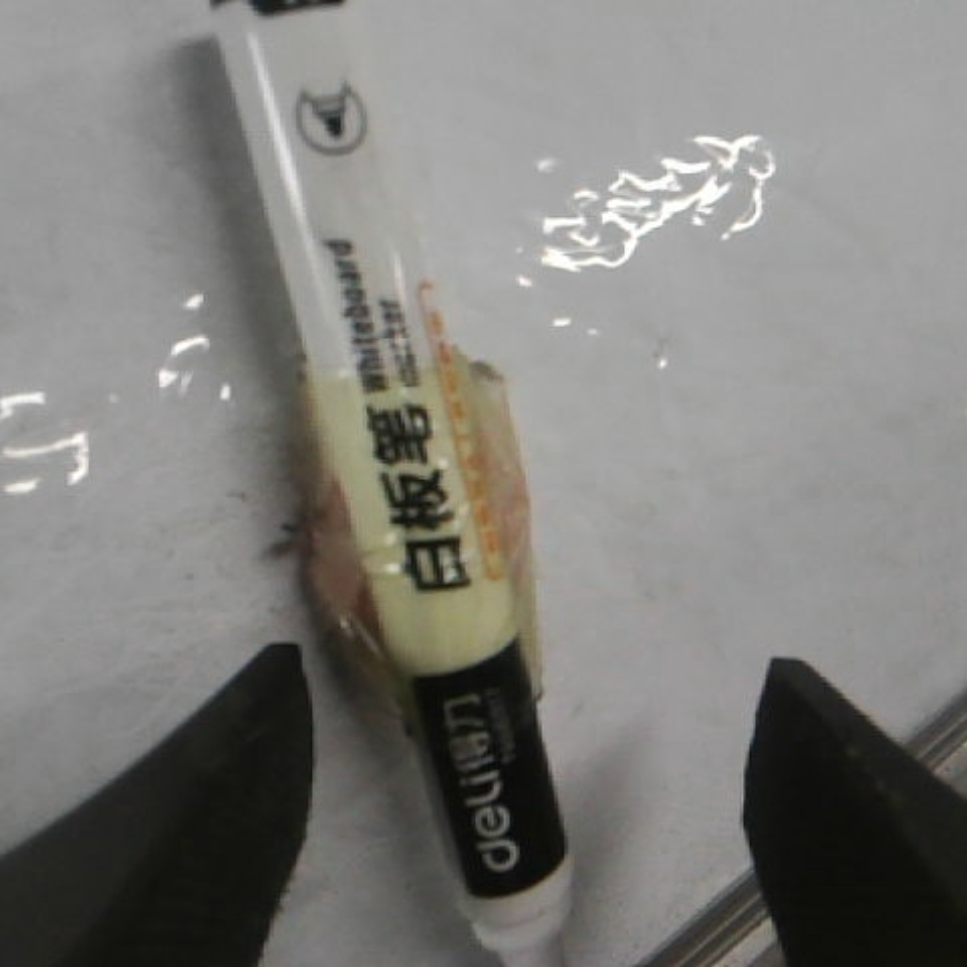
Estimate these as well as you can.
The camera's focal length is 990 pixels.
For the fingers to point right at the marker at (399, 444), the wrist-cam view says move up.
In the photo, the marker at (399, 444) is found to the left of the gripper.
